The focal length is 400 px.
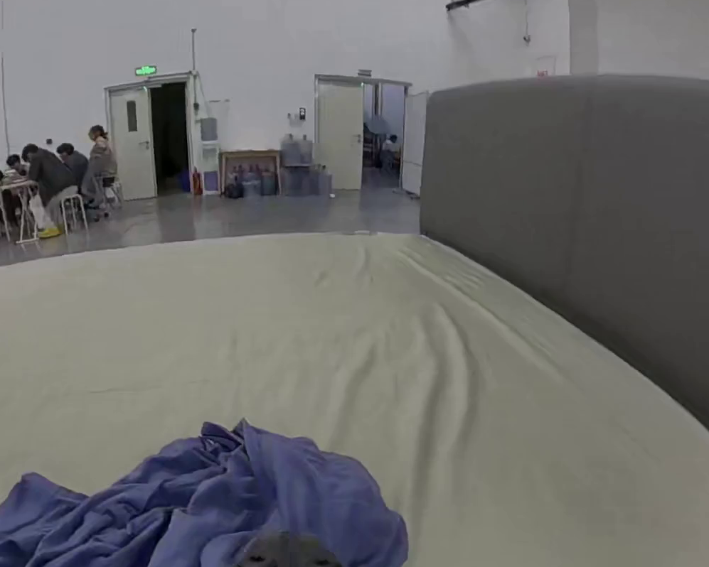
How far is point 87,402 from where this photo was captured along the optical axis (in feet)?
1.368

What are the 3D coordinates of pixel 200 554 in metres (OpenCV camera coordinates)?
(-0.100, 0.179, 0.212)

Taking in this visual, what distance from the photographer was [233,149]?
6703 mm

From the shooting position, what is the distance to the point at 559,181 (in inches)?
30.65

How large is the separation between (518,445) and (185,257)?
0.943m

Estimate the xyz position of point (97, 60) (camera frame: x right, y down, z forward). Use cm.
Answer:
(-405.8, -410.6, 540.5)

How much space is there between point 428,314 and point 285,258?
454mm

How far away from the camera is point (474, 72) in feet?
24.388

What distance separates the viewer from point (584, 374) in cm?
57.7

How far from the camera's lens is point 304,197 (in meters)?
6.407

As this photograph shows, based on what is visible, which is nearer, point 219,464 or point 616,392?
point 219,464

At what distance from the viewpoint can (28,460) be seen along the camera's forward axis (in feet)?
1.007

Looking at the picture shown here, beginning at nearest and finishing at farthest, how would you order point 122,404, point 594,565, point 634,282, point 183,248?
1. point 594,565
2. point 122,404
3. point 634,282
4. point 183,248

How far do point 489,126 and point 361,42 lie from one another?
6977 mm

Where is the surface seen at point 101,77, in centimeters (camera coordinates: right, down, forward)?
(-403.3, -379.9, 553.5)

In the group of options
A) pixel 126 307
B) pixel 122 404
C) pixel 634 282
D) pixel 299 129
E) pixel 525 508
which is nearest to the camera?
pixel 525 508

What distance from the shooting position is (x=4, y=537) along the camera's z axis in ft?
0.670

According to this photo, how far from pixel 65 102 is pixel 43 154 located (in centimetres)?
289.8

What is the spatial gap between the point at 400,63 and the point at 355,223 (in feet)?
14.033

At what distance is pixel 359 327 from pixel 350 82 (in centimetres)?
727.7

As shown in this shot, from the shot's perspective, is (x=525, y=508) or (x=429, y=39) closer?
(x=525, y=508)

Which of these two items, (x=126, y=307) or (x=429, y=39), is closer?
(x=126, y=307)

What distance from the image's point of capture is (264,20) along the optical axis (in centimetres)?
610.6
